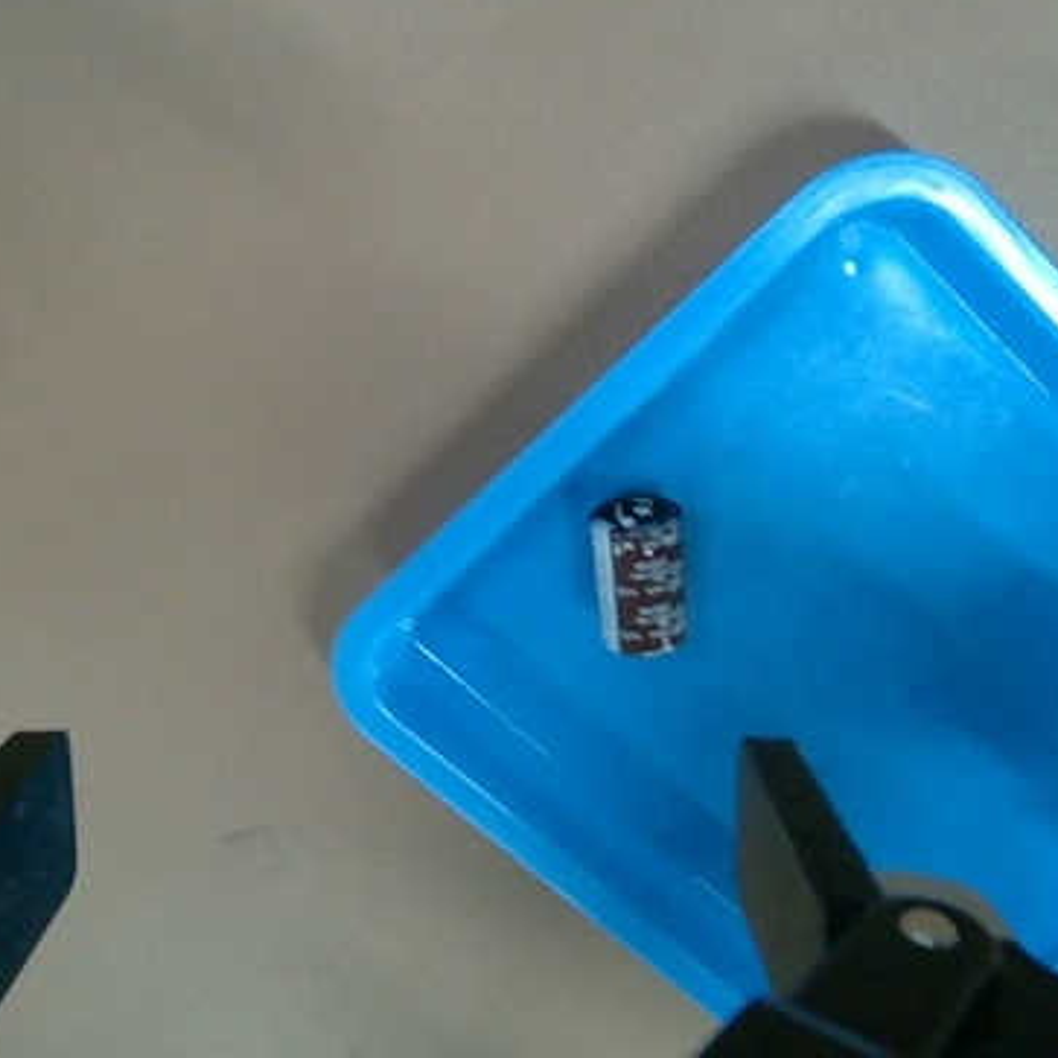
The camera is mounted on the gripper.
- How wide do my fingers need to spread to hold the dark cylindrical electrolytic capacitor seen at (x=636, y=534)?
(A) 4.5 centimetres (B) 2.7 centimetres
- (B)
